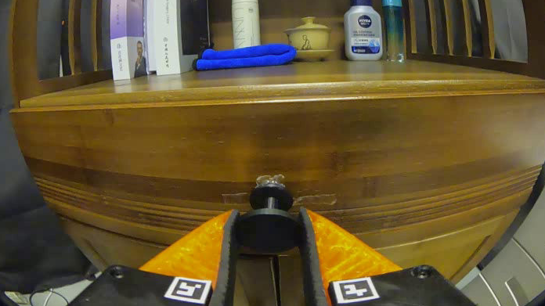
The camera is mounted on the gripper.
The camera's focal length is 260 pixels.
**Question:** Looking at this photo, is the round black knob at [270, 218] or the white pump bottle at [246, 9] farther from where the picture was taken?
**Answer:** white pump bottle

**Question:** The lotion bottle at [362, 27] is less than 18 cm from camera, true? Write 1 for yes and 0 for no.
**Answer:** 0

**Question:** How much distance separates the camera from the folded blue cloth at [247, 56] in centimetres?
**Answer:** 31.6

**Question:** I need to know: is the spot at [383, 162] nearer the camera than the small lidded cup at [307, 35] is? Write 1 for yes and 0 for no.
**Answer:** 1

**Question:** Which one's further back, the spot at [128, 230] or the spot at [492, 148]?
**Answer:** spot at [128, 230]

**Question:** Is it the case that the spot at [114, 26] lies farther from the camera than the spot at [465, 179]? Write 1 for yes and 0 for no.
**Answer:** 1

